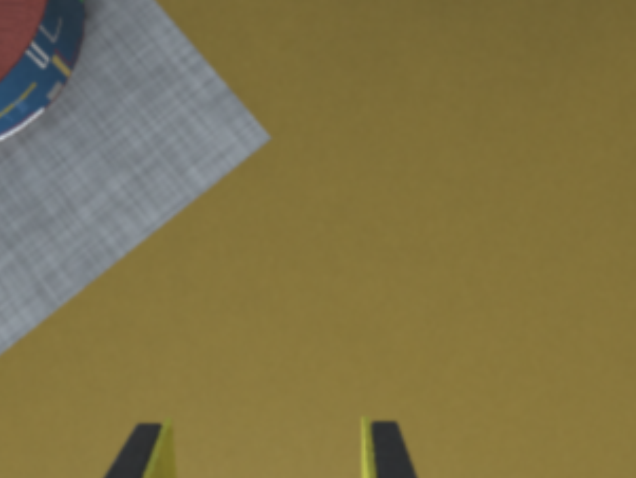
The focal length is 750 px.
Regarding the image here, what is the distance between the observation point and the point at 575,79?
9.31 inches

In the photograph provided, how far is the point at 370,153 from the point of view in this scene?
9.34 inches

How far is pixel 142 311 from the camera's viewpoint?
233 millimetres

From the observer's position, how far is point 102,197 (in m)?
0.241

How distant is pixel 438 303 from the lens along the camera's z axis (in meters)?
0.226

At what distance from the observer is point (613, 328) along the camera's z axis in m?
0.220

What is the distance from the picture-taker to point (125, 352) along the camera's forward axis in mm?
231

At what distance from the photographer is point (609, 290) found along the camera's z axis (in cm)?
22.2

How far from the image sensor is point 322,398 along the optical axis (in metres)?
0.223
